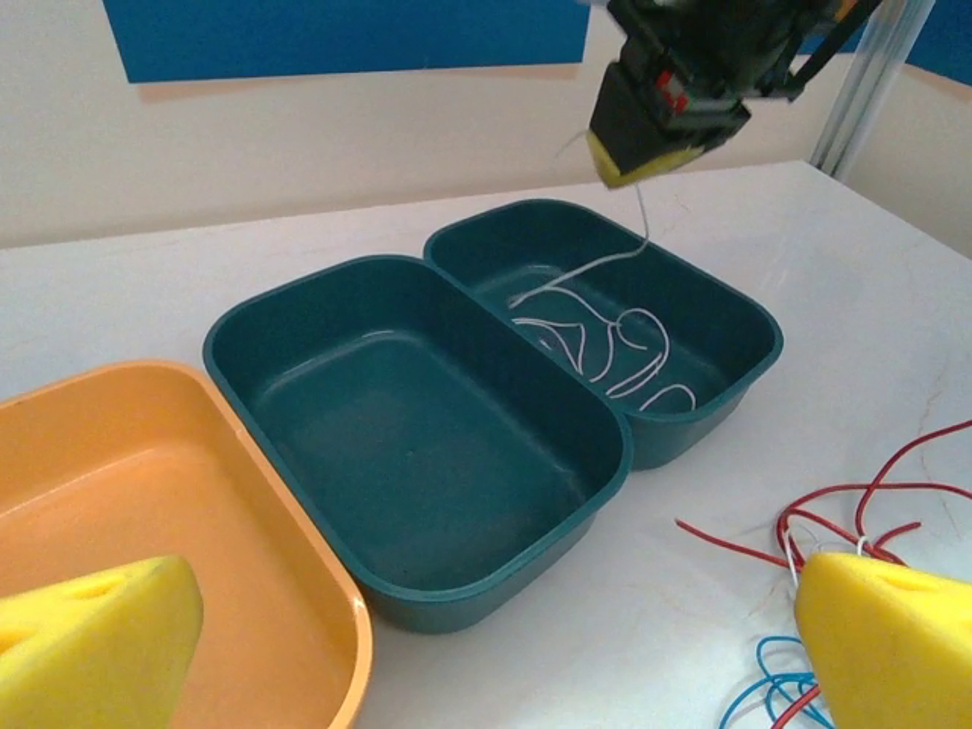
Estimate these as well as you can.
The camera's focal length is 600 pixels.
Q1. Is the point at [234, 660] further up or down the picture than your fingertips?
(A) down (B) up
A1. (A) down

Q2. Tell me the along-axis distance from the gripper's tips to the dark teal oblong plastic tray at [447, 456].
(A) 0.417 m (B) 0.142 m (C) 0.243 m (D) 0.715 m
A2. (C) 0.243 m

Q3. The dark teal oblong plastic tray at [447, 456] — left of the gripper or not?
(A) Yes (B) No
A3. (A) Yes

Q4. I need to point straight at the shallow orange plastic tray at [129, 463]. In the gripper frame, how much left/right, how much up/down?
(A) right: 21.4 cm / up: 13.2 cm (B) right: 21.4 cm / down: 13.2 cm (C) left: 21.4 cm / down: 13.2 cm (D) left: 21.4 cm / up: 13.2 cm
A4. (C) left: 21.4 cm / down: 13.2 cm

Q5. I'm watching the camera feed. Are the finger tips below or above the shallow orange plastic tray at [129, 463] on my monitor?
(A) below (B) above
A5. (A) below

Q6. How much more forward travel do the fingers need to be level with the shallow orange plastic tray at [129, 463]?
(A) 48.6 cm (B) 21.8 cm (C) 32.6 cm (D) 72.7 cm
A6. (B) 21.8 cm

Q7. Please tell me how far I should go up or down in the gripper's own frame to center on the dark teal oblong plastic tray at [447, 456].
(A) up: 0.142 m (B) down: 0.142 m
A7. (B) down: 0.142 m

